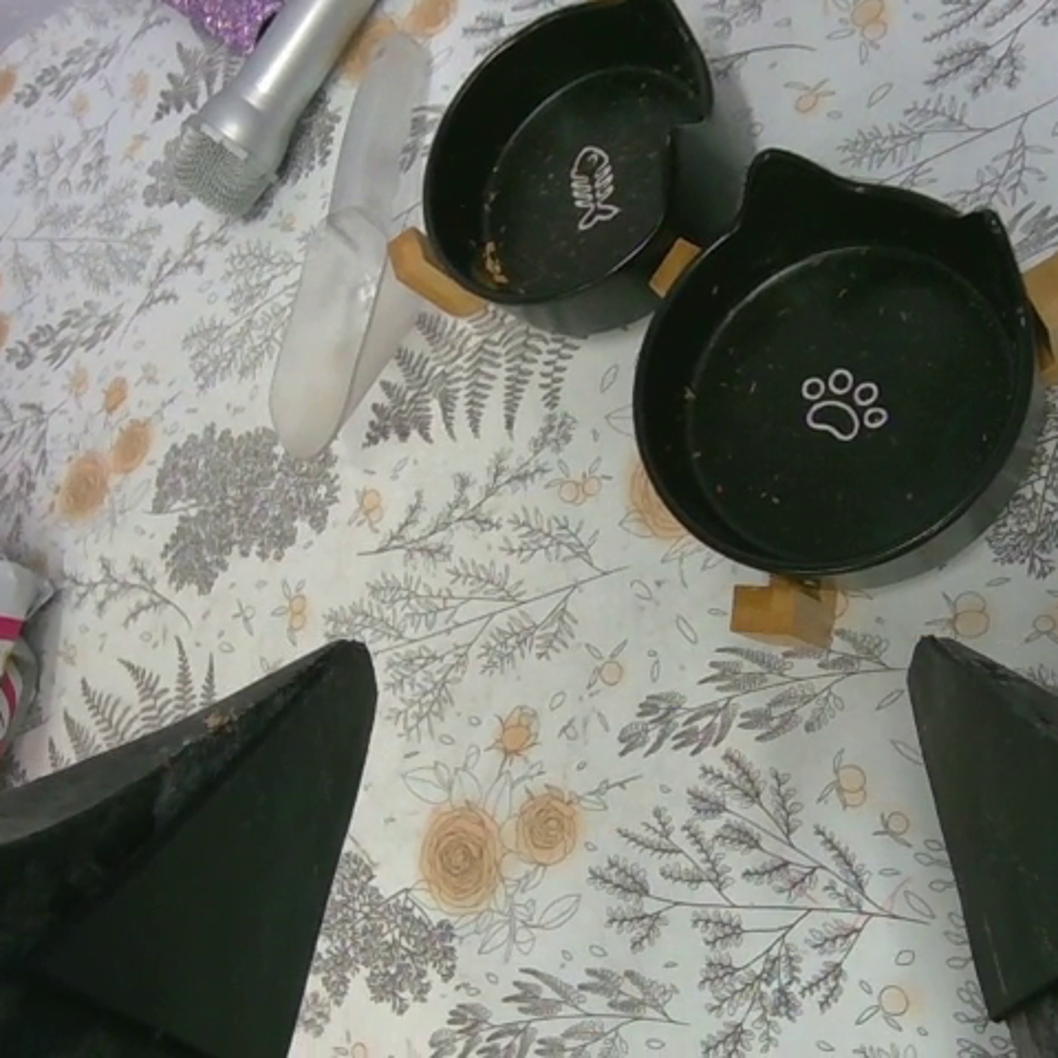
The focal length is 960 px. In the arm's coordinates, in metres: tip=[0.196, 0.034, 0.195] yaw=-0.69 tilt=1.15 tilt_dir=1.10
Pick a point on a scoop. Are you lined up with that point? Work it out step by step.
Scoop: pixel (353, 307)
Where the gripper would land if lowered vertically: (896, 710)
Offset right in the image ≈ -0.252 m
Offset up in the image ≈ 0.202 m
Image right, in the arm's axes = (cos(yaw), sin(yaw)) = (cos(-0.69), sin(-0.69)) = (0.771, -0.637)
Image up, in the arm's axes = (-sin(yaw), cos(yaw)) = (0.637, 0.771)
Move = offset right × image right + offset up × image up = -0.252 × (0.771, -0.637) + 0.202 × (0.637, 0.771) = (-0.066, 0.316) m
New position = tip + move = (0.196, 0.034) + (-0.066, 0.316) = (0.130, 0.350) m
Length of the move = √((-0.066)² + 0.316²) = 0.323 m
Lined up (within 0.02 m)? 0.323 ≥ 0.02, so no
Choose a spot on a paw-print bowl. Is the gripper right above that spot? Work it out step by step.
Paw-print bowl: pixel (840, 408)
Where the gripper would land if lowered vertically: (896, 710)
Offset right in the image ≈ -0.007 m
Offset up in the image ≈ 0.099 m
Image right, in the arm's axes = (cos(yaw), sin(yaw)) = (cos(-0.69), sin(-0.69)) = (0.771, -0.637)
Image up, in the arm's axes = (-sin(yaw), cos(yaw)) = (0.637, 0.771)
Move = offset right × image right + offset up × image up = -0.007 × (0.771, -0.637) + 0.099 × (0.637, 0.771) = (0.058, 0.081) m
New position = tip + move = (0.196, 0.034) + (0.058, 0.081) = (0.254, 0.115) m
Length of the move = √(0.058² + 0.081²) = 0.100 m
Lined up (within 0.02 m)? 0.100 ≥ 0.02, so no
